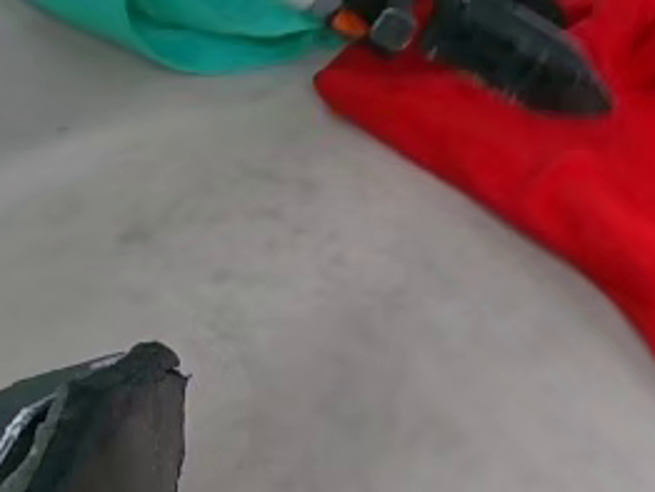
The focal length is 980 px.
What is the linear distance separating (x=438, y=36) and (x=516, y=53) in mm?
27

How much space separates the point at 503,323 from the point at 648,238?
55mm

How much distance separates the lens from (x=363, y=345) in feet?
0.882

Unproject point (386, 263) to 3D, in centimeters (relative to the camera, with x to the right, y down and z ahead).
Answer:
(1.8, 0.5, 28.9)

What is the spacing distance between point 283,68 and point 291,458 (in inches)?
5.95

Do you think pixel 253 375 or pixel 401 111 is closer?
pixel 253 375

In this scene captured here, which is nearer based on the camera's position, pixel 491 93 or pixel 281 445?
pixel 281 445

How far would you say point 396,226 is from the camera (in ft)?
0.981

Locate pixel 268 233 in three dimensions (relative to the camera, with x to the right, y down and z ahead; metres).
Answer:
(-0.017, -0.003, 0.292)

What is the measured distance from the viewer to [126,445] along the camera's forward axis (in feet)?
0.273

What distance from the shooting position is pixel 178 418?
102 mm

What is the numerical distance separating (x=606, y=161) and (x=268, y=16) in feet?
0.424

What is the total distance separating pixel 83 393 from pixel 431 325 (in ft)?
0.661

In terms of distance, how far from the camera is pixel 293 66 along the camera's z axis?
0.344m

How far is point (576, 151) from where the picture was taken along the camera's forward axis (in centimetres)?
32.5

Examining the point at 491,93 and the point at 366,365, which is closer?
the point at 366,365

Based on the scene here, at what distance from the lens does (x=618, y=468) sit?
0.251 metres

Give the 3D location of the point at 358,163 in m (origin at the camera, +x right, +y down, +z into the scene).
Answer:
(0.010, -0.026, 0.316)

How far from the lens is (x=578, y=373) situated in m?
0.270

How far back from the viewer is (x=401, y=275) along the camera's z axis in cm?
28.6
